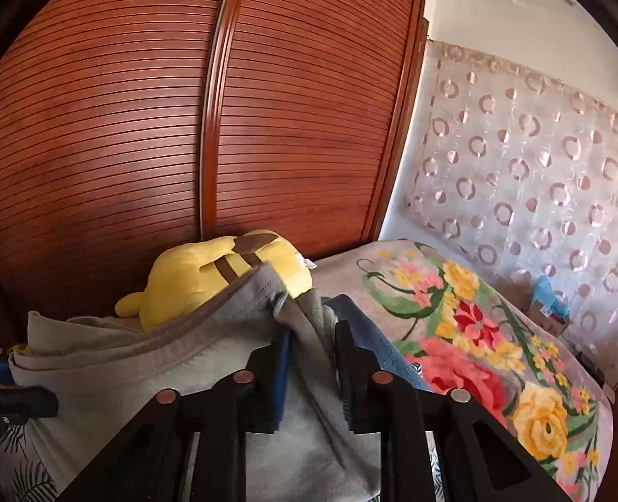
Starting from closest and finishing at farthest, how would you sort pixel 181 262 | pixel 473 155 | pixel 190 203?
pixel 181 262, pixel 190 203, pixel 473 155

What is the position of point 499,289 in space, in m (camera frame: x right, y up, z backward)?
(1.304, -0.239, -1.472)

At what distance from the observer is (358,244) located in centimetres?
118.2

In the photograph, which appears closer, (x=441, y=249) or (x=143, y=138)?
(x=143, y=138)

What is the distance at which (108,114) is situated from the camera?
0.384 meters

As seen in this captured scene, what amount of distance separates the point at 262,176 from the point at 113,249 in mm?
442

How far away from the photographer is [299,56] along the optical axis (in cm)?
57.5

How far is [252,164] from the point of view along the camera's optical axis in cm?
67.0

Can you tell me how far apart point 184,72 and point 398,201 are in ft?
6.404

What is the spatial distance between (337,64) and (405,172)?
4.948 ft

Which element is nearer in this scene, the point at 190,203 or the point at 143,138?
the point at 143,138

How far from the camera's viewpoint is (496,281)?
1492mm

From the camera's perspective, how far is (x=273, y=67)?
55.4cm

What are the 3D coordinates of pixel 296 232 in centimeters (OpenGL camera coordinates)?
(-4.2, 6.1, -89.6)

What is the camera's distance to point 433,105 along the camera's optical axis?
1.611 metres

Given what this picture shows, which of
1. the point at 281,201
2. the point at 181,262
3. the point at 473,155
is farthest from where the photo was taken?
the point at 473,155

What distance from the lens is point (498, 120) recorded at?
1.247m

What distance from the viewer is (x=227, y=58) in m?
0.472

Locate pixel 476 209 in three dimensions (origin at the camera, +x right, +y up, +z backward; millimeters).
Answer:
(1142, 304, -1547)

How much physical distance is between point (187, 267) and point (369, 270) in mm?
618

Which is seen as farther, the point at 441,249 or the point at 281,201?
the point at 441,249

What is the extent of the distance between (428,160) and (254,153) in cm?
159.6

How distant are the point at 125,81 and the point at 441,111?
6.294 ft
